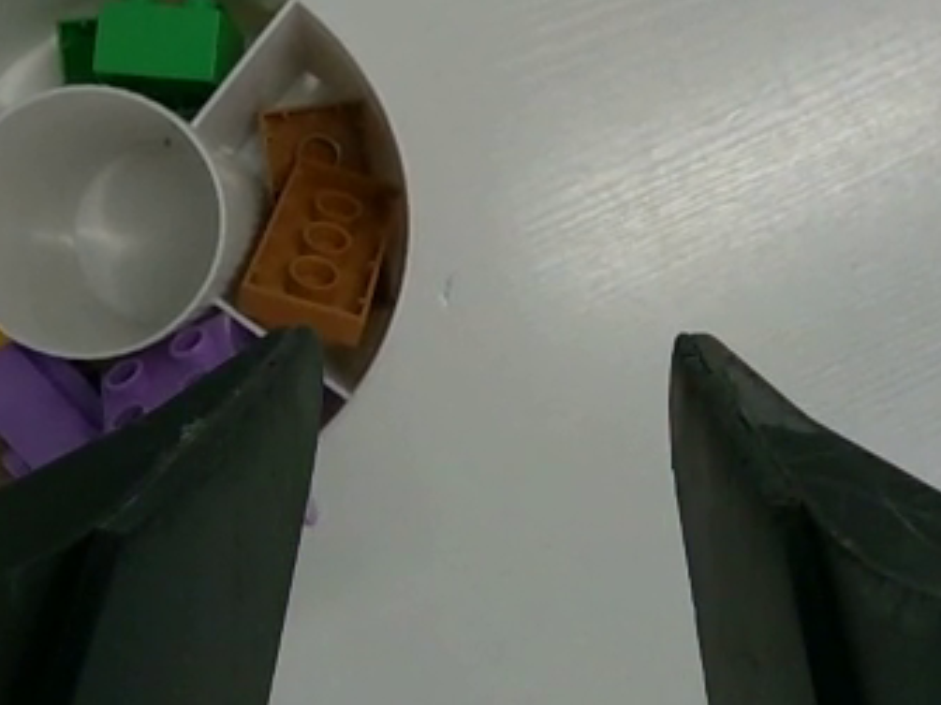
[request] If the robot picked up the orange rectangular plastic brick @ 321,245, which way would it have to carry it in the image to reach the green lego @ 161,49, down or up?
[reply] Up
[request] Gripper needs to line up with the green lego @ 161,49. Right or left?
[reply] Left
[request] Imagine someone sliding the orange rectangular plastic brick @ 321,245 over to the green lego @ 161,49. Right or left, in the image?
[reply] Left
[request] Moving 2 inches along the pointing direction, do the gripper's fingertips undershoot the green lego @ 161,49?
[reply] Yep
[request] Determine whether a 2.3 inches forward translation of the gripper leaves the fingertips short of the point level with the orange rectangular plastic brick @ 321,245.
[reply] Yep
